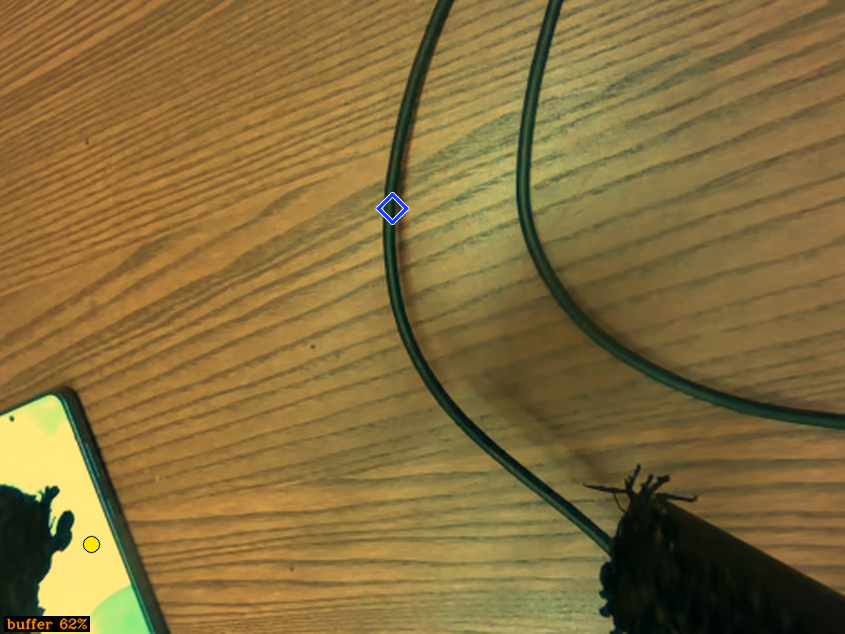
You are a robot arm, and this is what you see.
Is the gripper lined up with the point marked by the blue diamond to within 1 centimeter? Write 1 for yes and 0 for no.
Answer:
0
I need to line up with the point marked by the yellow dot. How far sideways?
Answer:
Left 12.1 centimeters.
